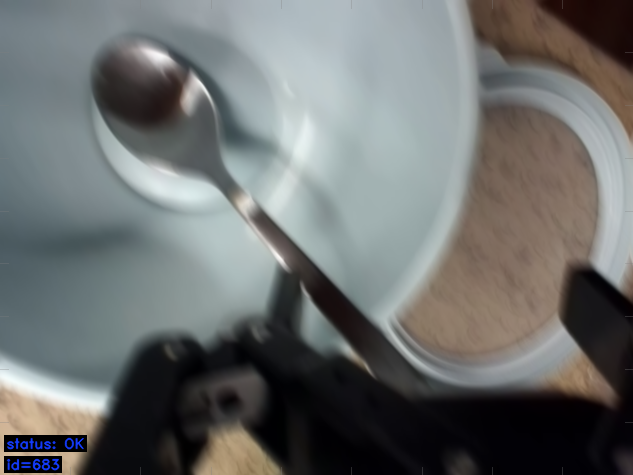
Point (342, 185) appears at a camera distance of 20.6 cm.
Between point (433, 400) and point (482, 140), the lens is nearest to point (433, 400).
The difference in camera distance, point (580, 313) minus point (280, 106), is -7.2 cm.
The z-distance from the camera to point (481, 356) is 28.8 cm.
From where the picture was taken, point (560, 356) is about 29.4 cm away.
